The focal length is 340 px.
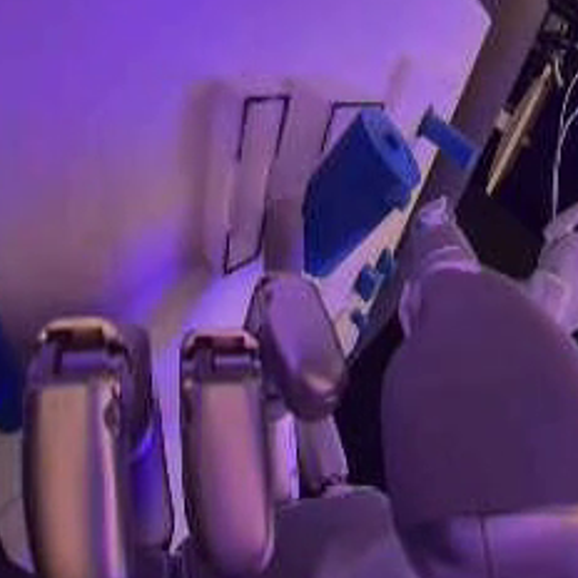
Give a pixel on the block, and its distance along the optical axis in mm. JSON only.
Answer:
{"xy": [357, 183], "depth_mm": 120}

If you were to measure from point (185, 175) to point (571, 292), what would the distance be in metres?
0.364

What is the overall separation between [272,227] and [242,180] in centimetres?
2.1

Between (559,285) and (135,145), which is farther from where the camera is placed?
(559,285)

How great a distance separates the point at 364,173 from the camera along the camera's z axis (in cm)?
11.7

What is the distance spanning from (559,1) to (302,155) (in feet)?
2.472

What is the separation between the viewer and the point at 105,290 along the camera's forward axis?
0.101 metres

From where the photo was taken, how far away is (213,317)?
0.510 ft

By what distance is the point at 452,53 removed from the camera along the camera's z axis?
0.680ft

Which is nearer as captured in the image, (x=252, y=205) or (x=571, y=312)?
(x=252, y=205)

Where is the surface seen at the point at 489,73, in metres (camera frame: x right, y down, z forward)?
(0.232, -0.213, 0.322)

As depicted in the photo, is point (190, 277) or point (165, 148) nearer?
point (165, 148)

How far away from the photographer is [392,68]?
0.526 ft

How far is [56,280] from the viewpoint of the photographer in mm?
85

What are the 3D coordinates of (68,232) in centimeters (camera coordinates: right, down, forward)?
(-6.0, -1.2, 8.2)

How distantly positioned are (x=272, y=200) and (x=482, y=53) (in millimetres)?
286

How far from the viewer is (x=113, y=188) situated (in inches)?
3.42

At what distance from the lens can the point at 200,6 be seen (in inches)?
3.05
